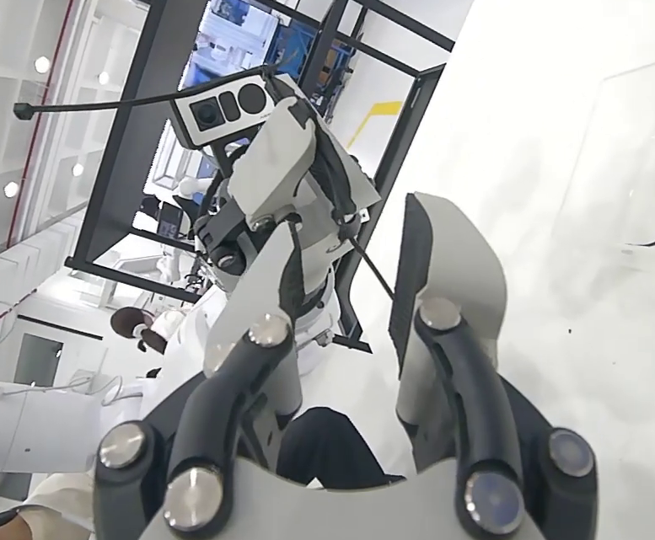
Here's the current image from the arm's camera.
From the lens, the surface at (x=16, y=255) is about 3.97 m away.
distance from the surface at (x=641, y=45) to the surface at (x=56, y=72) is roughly 4.69 m
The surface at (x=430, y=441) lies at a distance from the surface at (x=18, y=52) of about 4.89 m.
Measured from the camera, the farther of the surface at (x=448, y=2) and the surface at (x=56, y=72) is the surface at (x=56, y=72).
